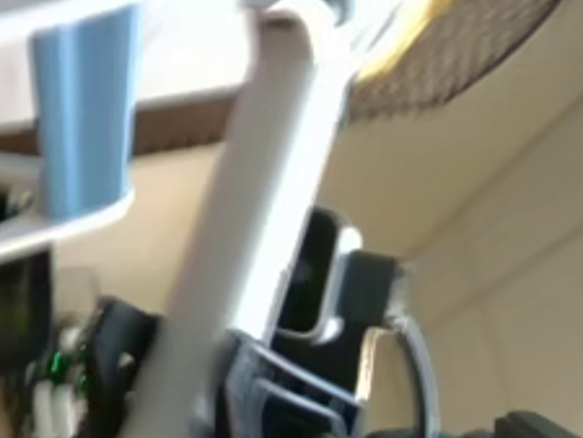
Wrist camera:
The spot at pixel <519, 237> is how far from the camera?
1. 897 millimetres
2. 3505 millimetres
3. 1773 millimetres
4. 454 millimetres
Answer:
2
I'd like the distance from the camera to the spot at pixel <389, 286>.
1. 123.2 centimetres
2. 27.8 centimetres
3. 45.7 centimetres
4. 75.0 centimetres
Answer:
2
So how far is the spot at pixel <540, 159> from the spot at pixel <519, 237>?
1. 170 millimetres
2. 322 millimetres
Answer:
2
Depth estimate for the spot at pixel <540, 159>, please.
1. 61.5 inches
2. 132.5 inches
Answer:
2
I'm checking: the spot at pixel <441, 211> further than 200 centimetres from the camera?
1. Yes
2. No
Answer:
1
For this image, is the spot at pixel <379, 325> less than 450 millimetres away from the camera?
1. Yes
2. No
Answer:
1
